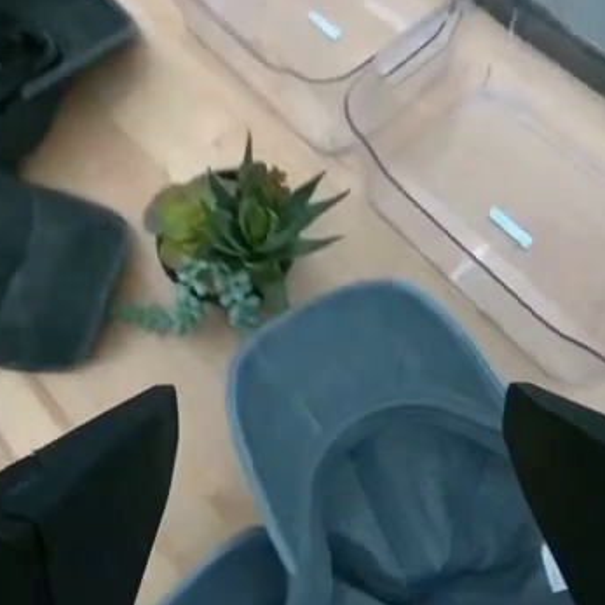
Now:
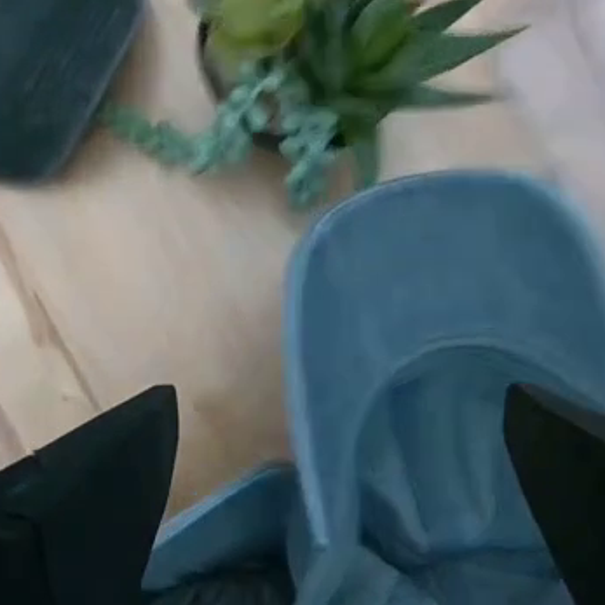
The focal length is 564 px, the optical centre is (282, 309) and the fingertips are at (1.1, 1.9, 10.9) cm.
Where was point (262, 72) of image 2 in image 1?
[195, 259]
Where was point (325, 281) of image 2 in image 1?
[258, 382]
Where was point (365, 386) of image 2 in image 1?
[313, 452]
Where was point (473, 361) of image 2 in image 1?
[401, 419]
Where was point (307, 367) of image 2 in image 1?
[251, 444]
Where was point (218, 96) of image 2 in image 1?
[175, 280]
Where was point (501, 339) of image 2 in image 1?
[410, 398]
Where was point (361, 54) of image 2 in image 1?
[248, 233]
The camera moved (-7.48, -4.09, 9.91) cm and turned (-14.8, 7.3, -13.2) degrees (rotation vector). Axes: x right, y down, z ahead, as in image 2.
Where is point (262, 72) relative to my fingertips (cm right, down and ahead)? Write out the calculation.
Match in image 1: (195, 259)
Lens distortion: small
Corrected for the turn = (195, 259) rotated by (14.8, -7.3, 13.2) degrees = (145, 73)
Shift in x = 145 - 262 = -117 px
Pixels from centre = 145 - 282 = -137 px
Depth = (focal length * move right - pixels from centre * move ahead) / shift = (564 * (-7.48) - (-137) * 9.91) / (-117) = (-4218.72 - (-1357.67)) / (-117) = -2861.05 / (-117) = 24.5 cm
Right of the camera = (x - centre x) * depth / focal length = (262 - 282) * 24.5 / 564 = -0.9 cm
Down from the camera = (y - centre y) * depth / focal length = (72 - 309) * 24.5 / 564 = -10.3 cm
Offset = (right, down, depth) - fingertips = (-0.9, -10.3, 24.5) - (1.1, 1.9, 10.9) = (-2.0, -12.2, 13.6) cm
Between the fingers? no
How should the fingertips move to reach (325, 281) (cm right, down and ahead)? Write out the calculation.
Match in image 1: (258, 382)
Lens distortion: small
Corrected for the turn = (258, 382) rotated by (14.8, -7.3, 13.2) degrees = (186, 221)
Shift in x = 186 - 325 = -139 px
Pixels from centre = 186 - 282 = -96 px
Depth = (focal length * move right - pixels from centre * move ahead) / shift = (564 * (-7.48) - (-96) * 9.91) / (-139) = (-4218.72 - (-951.36)) / (-139) = -3267.36 / (-139) = 23.5 cm
Right of the camera = (x - centre x) * depth / focal length = (325 - 282) * 23.5 / 564 = 1.8 cm
Down from the camera = (y - centre y) * depth / focal length = (281 - 309) * 23.5 / 564 = -1.2 cm
Offset = (right, down, depth) - fingertips = (1.8, -1.2, 23.5) - (1.1, 1.9, 10.9) = (0.7, -3.1, 12.6) cm
Between the fingers? no
